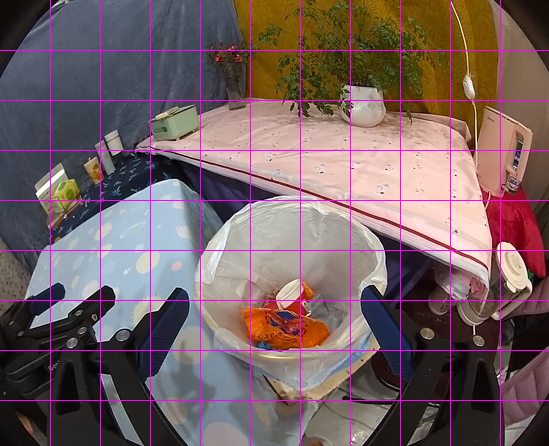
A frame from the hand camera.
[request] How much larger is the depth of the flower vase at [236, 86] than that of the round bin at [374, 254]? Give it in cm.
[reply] Roughly 71.7 cm.
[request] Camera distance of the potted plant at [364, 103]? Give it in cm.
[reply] Estimated at 51.3 cm.
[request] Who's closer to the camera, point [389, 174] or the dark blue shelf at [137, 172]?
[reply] Point [389, 174] is closer.
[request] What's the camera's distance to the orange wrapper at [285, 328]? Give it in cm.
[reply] Around 34.3 cm.
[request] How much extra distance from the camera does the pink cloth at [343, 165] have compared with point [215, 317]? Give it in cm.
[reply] The pink cloth at [343, 165] sits 16.9 cm further back.
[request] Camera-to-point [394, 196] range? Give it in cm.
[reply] I'd say 30.5 cm.
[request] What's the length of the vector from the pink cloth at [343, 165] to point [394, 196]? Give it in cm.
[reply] Around 13.0 cm, point to point.
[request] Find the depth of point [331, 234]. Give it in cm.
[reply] That's 34.3 cm.
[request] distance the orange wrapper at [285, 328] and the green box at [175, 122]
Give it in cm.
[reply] 76.3 cm
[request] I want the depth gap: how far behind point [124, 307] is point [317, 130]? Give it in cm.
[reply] Close to 32.2 cm.
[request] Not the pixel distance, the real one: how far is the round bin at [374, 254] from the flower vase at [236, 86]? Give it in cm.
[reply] 114.9 cm or so.
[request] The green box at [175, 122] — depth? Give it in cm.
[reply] Around 65.7 cm.
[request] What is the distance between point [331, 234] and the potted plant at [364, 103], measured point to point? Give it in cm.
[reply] I get 45.5 cm.
